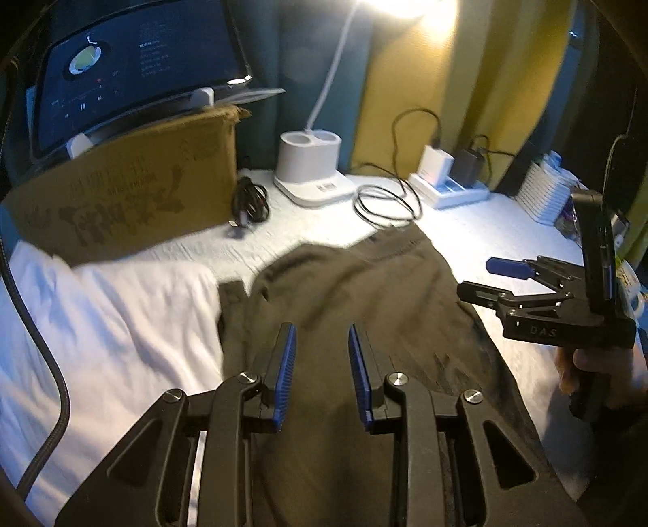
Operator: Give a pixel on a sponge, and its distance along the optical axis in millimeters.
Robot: can't see any sponge
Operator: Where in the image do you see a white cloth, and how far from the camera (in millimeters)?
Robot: column 113, row 324, 124 millimeters
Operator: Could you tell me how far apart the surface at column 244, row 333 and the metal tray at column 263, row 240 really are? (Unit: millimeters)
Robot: no metal tray in this image
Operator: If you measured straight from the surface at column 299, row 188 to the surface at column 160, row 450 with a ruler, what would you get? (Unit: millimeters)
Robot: 317 millimeters
